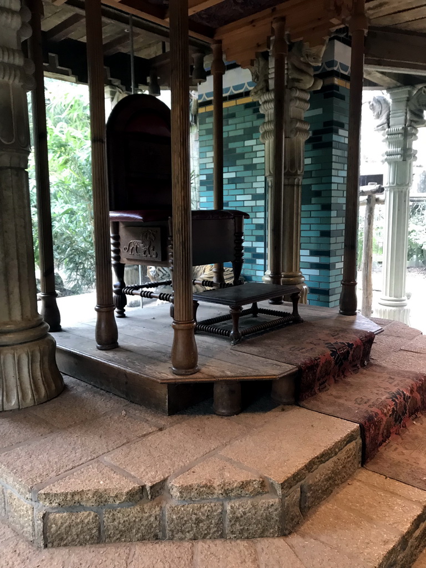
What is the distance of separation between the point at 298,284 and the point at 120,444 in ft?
9.12

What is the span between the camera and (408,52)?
4.61 meters

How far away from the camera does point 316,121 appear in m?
4.99

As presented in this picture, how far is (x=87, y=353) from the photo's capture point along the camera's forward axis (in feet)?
8.36

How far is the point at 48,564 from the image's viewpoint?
1552mm

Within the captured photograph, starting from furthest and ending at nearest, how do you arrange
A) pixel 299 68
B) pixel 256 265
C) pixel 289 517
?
pixel 256 265, pixel 299 68, pixel 289 517

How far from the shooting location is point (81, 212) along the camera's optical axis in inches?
417

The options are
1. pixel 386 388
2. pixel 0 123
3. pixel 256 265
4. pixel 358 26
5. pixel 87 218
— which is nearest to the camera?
pixel 0 123

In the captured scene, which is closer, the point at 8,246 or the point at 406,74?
the point at 8,246

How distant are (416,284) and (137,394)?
13.7 metres

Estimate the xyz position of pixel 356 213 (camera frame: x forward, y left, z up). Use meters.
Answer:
(3.22, -0.99, 0.49)

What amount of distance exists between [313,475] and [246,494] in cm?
31

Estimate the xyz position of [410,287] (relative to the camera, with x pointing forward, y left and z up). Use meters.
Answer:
(13.97, -5.89, -0.09)

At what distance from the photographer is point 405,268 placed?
6648 mm

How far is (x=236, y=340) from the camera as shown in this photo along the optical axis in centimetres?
274

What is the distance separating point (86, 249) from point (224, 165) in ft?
18.8

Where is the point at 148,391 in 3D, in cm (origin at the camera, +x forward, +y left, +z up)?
(228, 32, -52)

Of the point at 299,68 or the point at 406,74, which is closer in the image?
the point at 299,68

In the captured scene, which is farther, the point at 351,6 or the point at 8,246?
the point at 351,6

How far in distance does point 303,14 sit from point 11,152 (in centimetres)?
232

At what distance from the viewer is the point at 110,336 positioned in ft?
8.57

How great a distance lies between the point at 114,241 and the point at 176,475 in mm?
2024

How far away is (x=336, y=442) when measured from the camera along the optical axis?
6.45 ft
